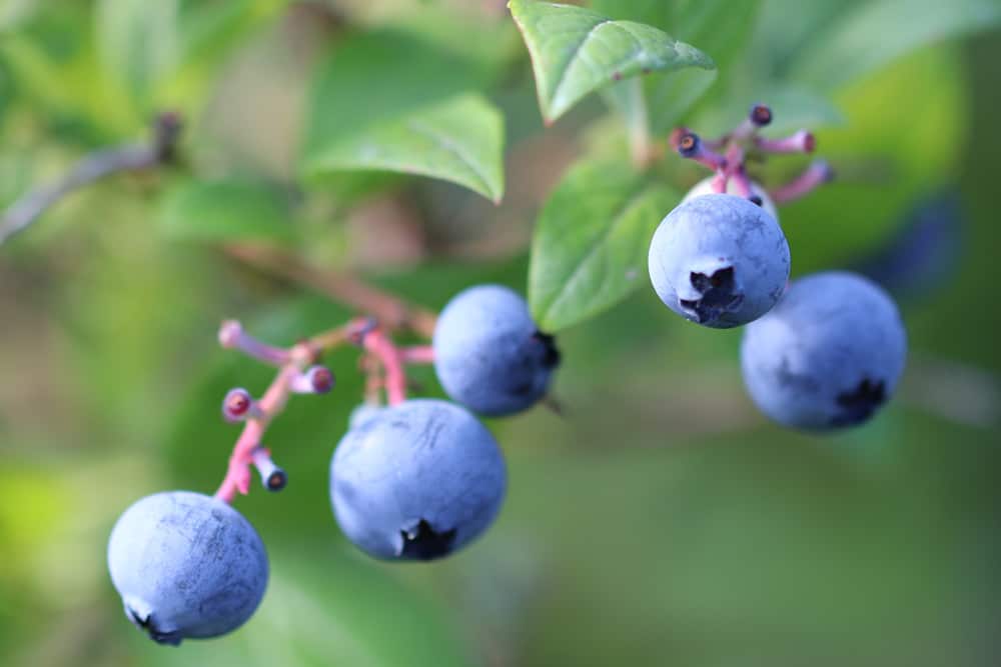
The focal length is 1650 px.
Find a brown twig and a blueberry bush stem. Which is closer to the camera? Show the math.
Brown twig: at (340, 289), depth ≈ 15.8 cm
Blueberry bush stem: at (305, 383), depth ≈ 13.1 cm
Comparison: 13.1 < 15.8
Closer to the camera: blueberry bush stem
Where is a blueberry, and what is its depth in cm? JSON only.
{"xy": [416, 481], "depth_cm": 12.4}
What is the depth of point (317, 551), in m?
0.17
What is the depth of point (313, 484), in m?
0.16
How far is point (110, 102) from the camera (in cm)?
17.5
